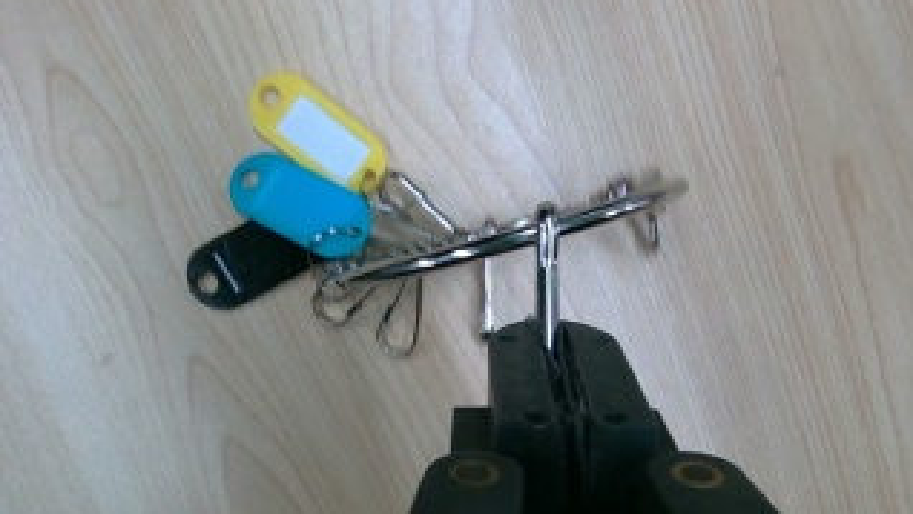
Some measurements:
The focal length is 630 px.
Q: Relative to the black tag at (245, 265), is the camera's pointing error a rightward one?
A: Yes.
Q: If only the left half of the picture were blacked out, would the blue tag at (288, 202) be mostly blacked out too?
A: Yes.
